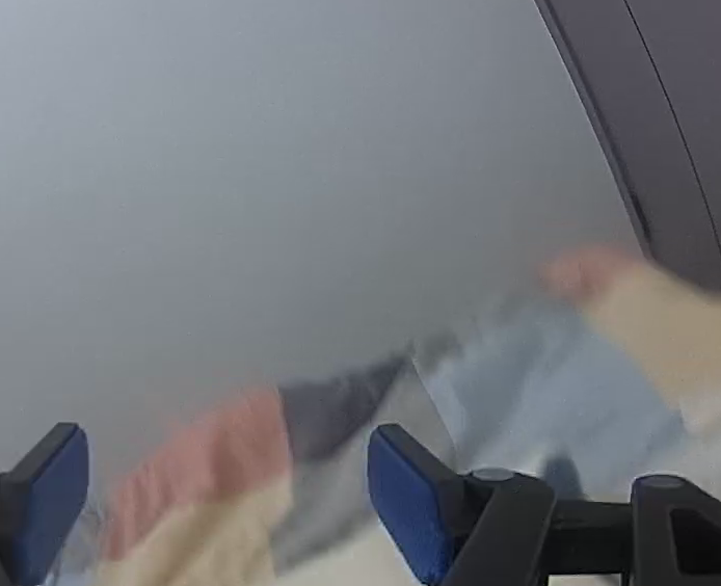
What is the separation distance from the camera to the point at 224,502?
0.660 metres

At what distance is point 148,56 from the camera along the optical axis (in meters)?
1.526

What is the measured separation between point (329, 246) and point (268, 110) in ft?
1.058

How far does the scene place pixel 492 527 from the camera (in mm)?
86

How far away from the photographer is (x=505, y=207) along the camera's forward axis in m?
1.697

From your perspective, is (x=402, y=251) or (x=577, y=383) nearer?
(x=577, y=383)

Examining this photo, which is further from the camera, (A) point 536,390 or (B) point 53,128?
(B) point 53,128

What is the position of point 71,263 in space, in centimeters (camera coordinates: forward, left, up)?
(162.4, 63.9, 6.4)

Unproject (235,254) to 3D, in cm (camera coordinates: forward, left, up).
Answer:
(165.9, 27.1, 8.5)

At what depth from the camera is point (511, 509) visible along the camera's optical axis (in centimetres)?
9.0

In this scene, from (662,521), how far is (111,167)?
162.8cm

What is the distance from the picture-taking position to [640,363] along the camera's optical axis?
1.766ft

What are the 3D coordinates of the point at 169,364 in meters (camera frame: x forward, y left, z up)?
(1.710, 0.430, -0.164)

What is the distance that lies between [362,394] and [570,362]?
0.199 metres

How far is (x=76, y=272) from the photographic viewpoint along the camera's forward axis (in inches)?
64.24

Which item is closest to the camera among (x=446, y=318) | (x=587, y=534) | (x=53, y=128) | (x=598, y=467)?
(x=587, y=534)

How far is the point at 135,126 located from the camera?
61.55 inches

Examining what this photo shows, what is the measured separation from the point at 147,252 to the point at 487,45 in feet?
2.863

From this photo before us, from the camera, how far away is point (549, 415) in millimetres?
551

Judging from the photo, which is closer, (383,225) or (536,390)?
(536,390)

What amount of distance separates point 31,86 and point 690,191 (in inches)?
53.92

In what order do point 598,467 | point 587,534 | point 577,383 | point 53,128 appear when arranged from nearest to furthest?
point 587,534
point 598,467
point 577,383
point 53,128

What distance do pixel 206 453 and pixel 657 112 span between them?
41.75 inches
